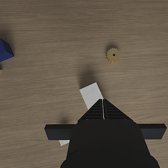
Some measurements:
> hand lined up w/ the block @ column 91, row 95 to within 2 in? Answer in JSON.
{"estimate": false}
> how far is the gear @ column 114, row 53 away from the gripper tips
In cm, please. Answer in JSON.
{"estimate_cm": 18.7}
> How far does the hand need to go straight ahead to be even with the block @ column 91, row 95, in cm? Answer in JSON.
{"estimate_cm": 9.2}
